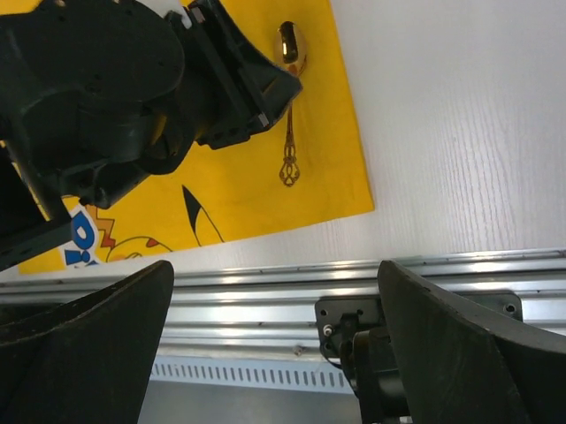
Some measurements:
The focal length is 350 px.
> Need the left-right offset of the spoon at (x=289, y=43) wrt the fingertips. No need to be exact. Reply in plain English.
Estimate: 1 centimeter right.
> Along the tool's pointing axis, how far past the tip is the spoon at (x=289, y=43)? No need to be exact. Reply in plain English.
About 26 centimeters along the axis.
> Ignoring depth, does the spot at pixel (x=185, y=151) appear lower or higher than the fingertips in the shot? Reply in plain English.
The spot at pixel (x=185, y=151) is higher in the shot.
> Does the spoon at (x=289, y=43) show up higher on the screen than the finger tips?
Yes.
